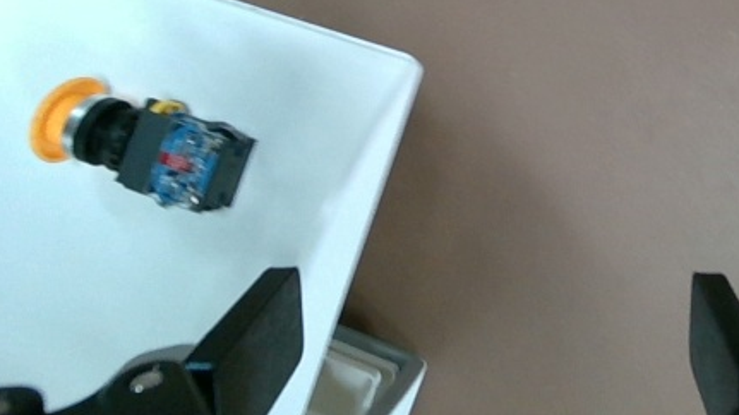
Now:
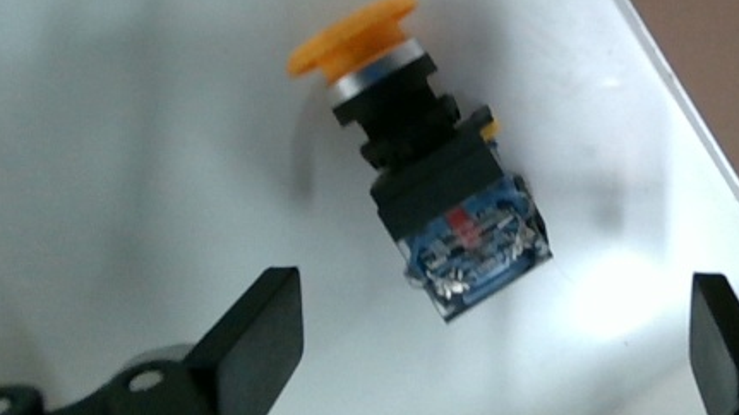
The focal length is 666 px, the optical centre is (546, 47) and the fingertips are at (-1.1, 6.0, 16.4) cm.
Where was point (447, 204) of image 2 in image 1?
[152, 155]
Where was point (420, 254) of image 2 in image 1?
[163, 190]
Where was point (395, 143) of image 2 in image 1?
[109, 148]
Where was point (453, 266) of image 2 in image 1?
[182, 184]
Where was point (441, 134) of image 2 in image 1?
[130, 126]
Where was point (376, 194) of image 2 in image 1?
[120, 179]
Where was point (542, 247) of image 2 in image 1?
[242, 139]
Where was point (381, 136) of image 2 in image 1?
[100, 150]
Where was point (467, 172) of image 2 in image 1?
[152, 133]
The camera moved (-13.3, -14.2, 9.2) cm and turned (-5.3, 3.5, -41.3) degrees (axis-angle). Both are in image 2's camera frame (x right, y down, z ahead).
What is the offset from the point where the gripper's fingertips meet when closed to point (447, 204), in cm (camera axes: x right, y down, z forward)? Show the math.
Match in image 1: (152, 155)
Lens distortion: small
With the camera's turn undone = (152, 155) rotated by (5.3, -3.5, 41.3) degrees = (144, -213)
Disparity in y = -213 − 204 = -417 px
Pixels from centre = -213 − 47 = -260 px
Depth = (focal length × move down − pixels from centre × move ahead) ÷ disparity = (666 × (-14.2) − (-260) × 9.2) ÷ (-417) = (-9457.2 − (-2392)) ÷ (-417) = -7065.2 ÷ (-417) = 16.9 cm
Right of the camera = (x − centre x) × depth ÷ focal length = (447 − 546) × 16.9 ÷ 666 = -2.5 cm
Down from the camera = (y − centre y) × depth ÷ focal length = (204 − 47) × 16.9 ÷ 666 = 4.0 cm
Offset = (right, down, depth) − fingertips = (-2.5, 4.0, 16.9) − (-1.1, 6.0, 16.4) = (-1.4, -2.0, 0.5) cm
Is that point where the fingertips would close? no
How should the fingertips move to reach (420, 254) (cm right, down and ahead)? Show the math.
Match in image 1: (163, 190)
Lens distortion: small
With the camera's turn undone = (163, 190) rotated by (5.3, -3.5, 41.3) degrees = (131, -177)
Disparity in y = -177 − 254 = -431 px
Pixels from centre = -177 − 47 = -224 px
Depth = (focal length × move down − pixels from centre × move ahead) ÷ disparity = (666 × (-14.2) − (-224) × 9.2) ÷ (-431) = (-9457.2 − (-2060.8)) ÷ (-431) = -7396.4 ÷ (-431) = 17.2 cm
Right of the camera = (x − centre x) × depth ÷ focal length = (420 − 546) × 17.2 ÷ 666 = -3.3 cm
Down from the camera = (y − centre y) × depth ÷ focal length = (254 − 47) × 17.2 ÷ 666 = 5.3 cm
Offset = (right, down, depth) − fingertips = (-3.3, 5.3, 17.2) − (-1.1, 6.0, 16.4) = (-2.2, -0.7, 0.8) cm
Is that point where the fingertips would close? maybe
